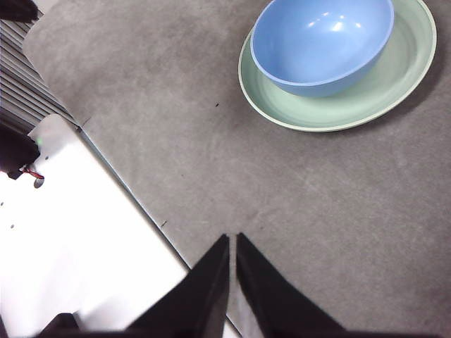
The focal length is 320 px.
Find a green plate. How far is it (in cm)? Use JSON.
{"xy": [403, 65], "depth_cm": 31.6}
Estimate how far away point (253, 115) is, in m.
0.374
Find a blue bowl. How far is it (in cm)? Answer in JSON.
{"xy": [315, 47], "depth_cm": 36.5}
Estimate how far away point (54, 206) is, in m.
0.431
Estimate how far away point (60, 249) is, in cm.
39.9
